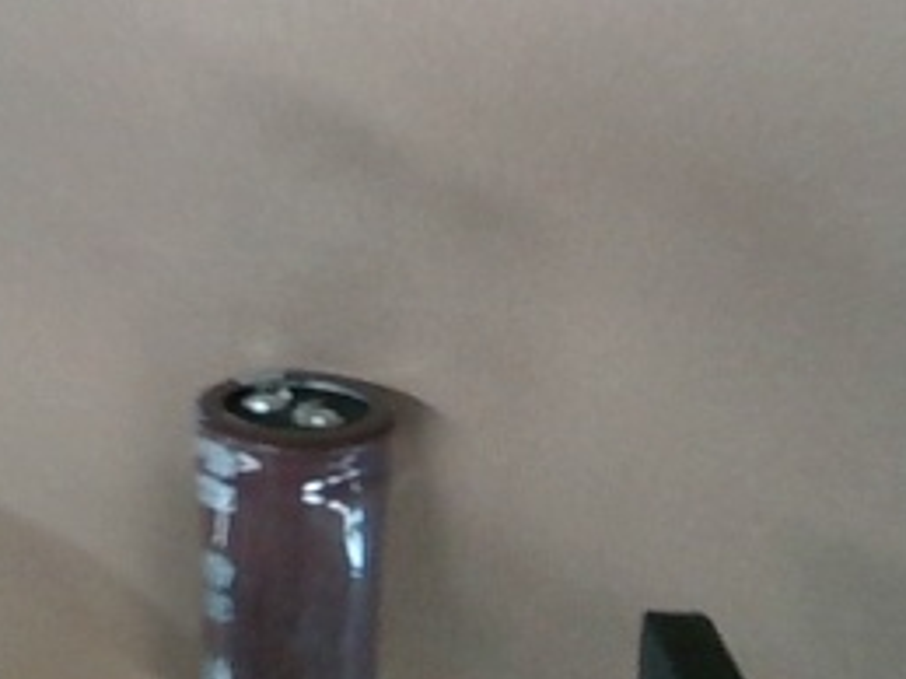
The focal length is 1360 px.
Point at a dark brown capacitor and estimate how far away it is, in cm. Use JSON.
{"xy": [302, 596], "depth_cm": 19.2}
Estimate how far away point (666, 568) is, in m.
0.204
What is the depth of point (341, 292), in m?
0.207
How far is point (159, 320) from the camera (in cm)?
21.4
